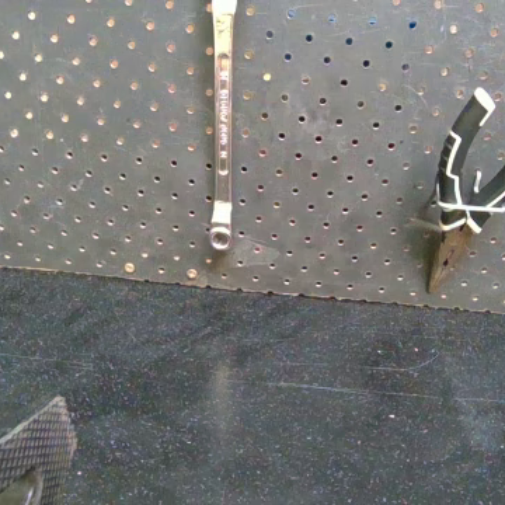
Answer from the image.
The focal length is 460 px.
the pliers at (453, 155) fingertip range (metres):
0.237
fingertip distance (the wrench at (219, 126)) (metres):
0.257
